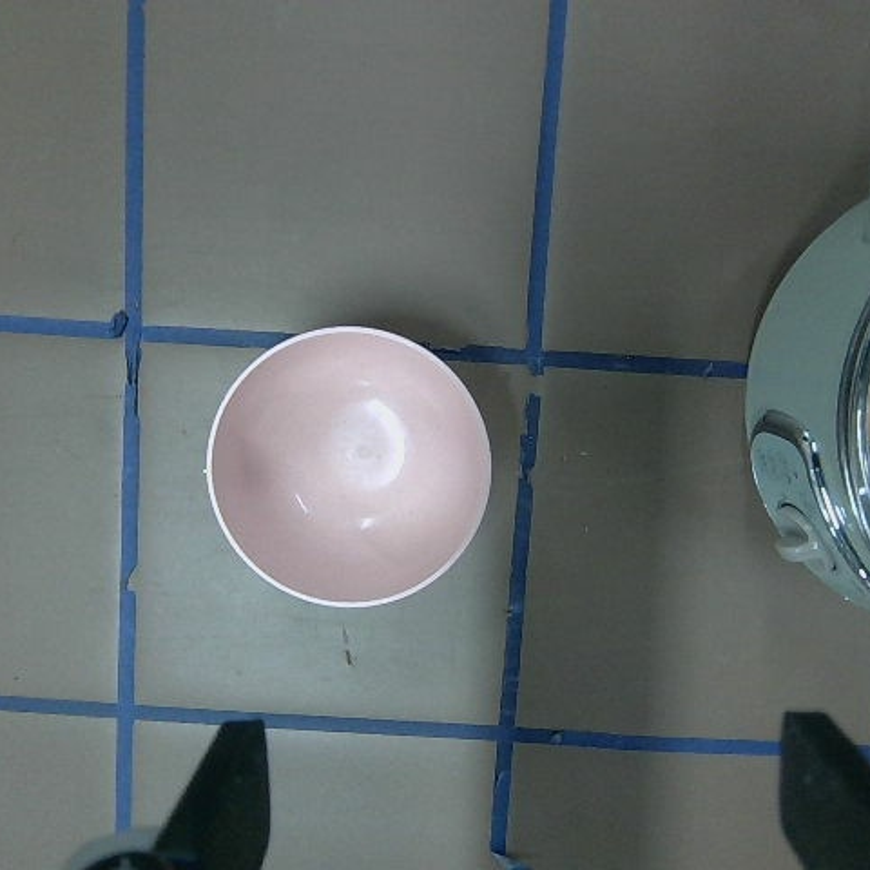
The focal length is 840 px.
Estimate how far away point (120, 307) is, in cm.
49.7
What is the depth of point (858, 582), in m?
0.41
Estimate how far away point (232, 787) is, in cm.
12.5
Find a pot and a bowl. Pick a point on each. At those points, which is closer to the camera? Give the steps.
Pot: at (852, 370), depth ≈ 37.4 cm
Bowl: at (348, 457), depth ≈ 50.2 cm
Comparison: 37.4 < 50.2
Closer to the camera: pot
